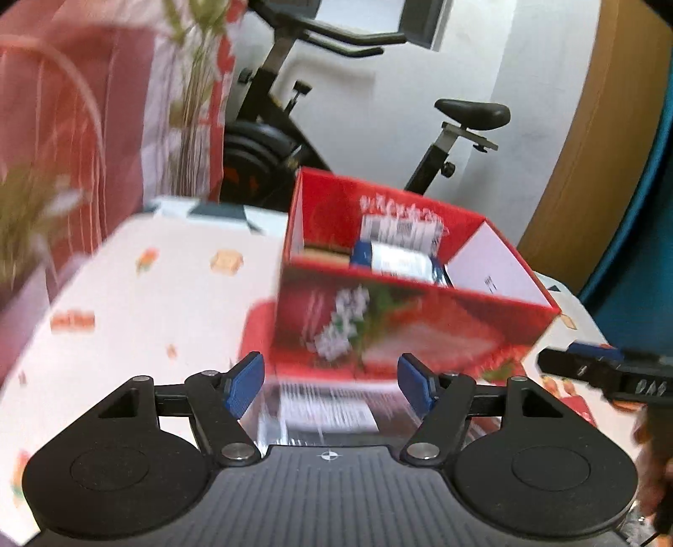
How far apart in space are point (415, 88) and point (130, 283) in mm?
1160

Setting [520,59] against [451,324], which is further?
[520,59]

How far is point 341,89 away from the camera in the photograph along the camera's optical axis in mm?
1023

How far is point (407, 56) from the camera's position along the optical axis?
3.062 feet

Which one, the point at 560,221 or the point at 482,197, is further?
the point at 482,197

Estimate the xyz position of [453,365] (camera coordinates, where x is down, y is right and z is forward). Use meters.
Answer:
(0.090, 0.137, 0.324)

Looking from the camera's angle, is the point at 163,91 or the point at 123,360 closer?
the point at 123,360

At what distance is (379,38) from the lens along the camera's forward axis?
54.1 cm

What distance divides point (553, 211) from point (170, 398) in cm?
88.7

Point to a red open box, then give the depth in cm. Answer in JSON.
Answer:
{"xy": [404, 333], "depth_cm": 28.6}

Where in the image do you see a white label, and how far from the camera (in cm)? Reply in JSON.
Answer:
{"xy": [328, 415], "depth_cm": 21.9}

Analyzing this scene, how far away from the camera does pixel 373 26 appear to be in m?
0.942

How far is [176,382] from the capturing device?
263mm

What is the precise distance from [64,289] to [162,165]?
1.035ft

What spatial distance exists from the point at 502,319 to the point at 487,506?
0.924 ft

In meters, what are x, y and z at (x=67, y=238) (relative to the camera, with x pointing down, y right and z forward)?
(-0.057, -0.328, 0.287)

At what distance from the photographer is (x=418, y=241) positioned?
1.569 feet

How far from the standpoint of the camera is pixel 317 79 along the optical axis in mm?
999

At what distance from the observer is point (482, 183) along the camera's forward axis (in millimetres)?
1050
